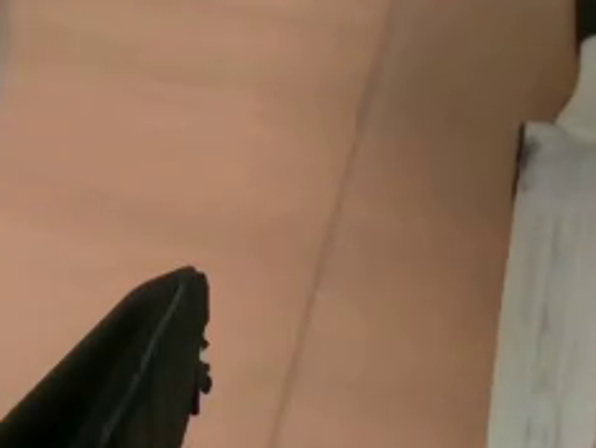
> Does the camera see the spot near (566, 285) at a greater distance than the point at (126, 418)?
Yes
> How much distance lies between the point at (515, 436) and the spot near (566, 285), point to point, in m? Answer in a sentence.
The distance from the point at (515, 436) to the spot near (566, 285) is 0.060 meters.
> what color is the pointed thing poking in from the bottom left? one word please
black
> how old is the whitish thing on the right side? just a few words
can't tell from a photo
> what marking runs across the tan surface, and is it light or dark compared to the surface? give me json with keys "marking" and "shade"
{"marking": "thin line", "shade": "dark"}
